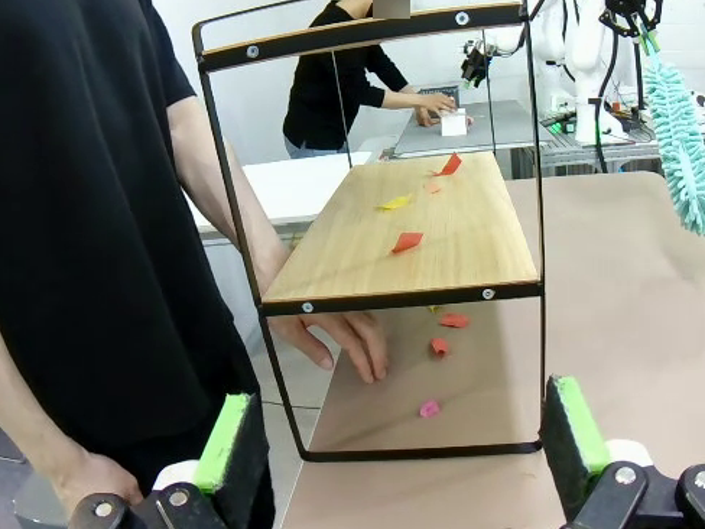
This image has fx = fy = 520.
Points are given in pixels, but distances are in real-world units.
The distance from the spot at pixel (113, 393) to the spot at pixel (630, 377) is 19.6 inches.
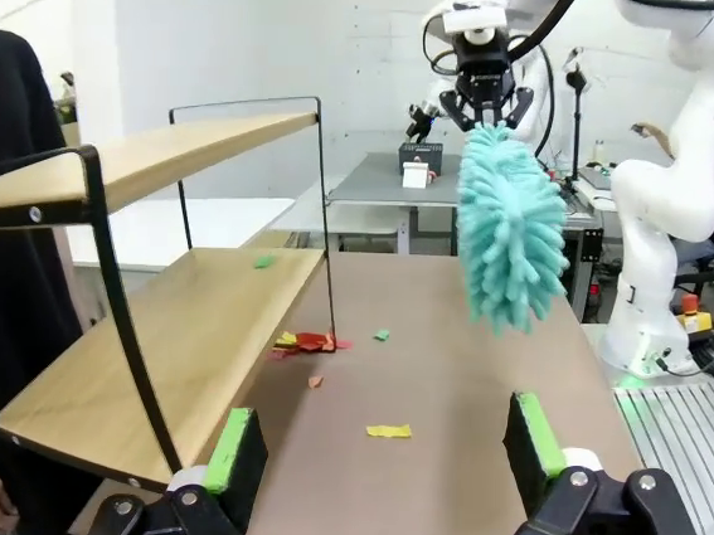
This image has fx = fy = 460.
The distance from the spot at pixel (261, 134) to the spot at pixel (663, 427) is 30.2 inches.
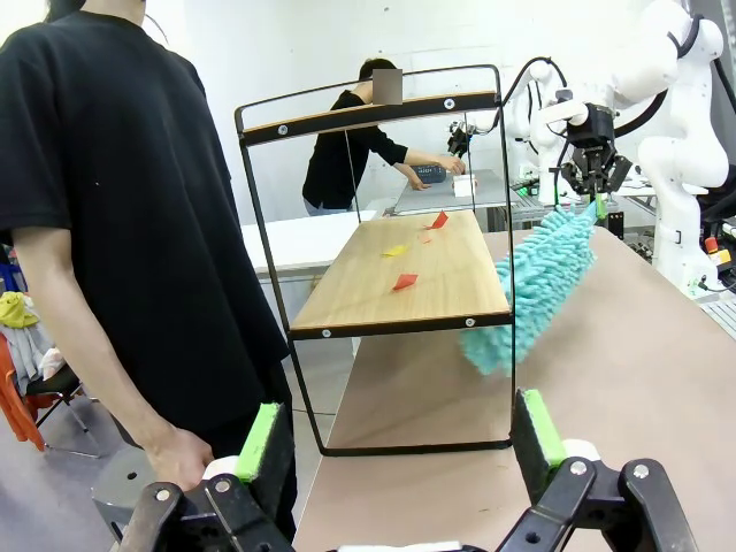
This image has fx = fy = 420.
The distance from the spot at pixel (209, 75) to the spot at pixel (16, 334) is 68.1 inches.
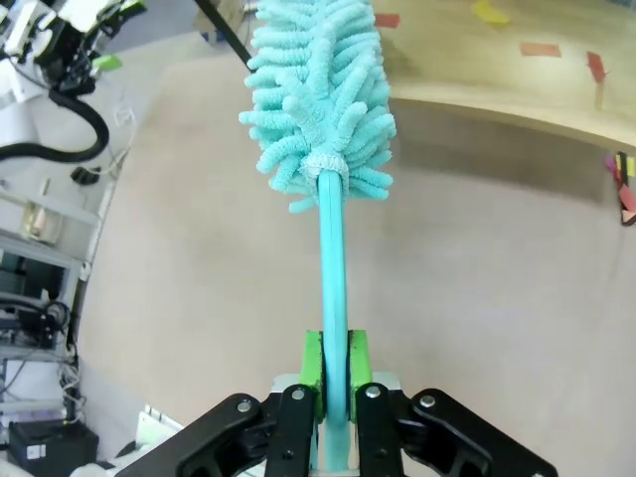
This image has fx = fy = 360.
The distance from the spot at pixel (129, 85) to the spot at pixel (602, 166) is 103.9 inches.
